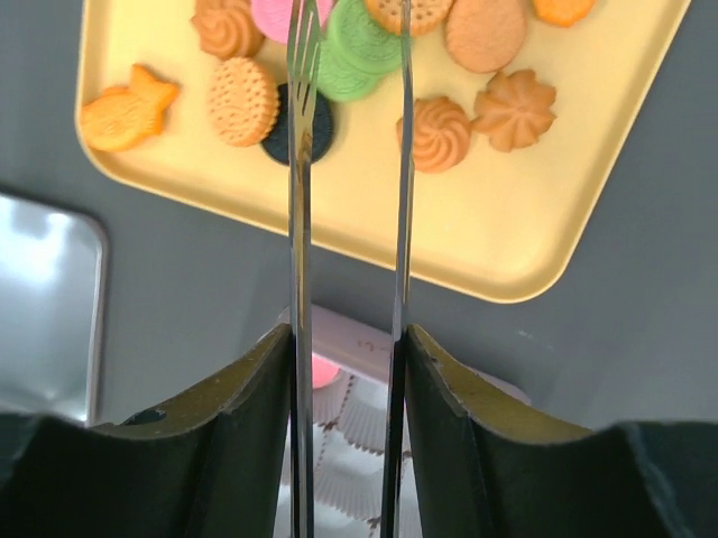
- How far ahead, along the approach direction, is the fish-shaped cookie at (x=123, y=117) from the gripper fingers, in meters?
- About 0.155m, forward only.
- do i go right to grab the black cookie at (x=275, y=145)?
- nope
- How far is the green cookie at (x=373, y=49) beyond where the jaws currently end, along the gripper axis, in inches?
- 6.1in from the fingertips.
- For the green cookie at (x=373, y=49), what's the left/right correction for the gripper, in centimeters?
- 1.2cm to the right, roughly.
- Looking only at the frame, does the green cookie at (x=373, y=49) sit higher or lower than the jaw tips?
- In the frame, the green cookie at (x=373, y=49) appears higher than the jaw tips.
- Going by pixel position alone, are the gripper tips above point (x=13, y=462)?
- Yep.
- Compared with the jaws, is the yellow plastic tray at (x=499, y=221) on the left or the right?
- Right, judging by the image.
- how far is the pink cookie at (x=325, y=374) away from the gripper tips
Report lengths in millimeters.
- Roughly 155mm.
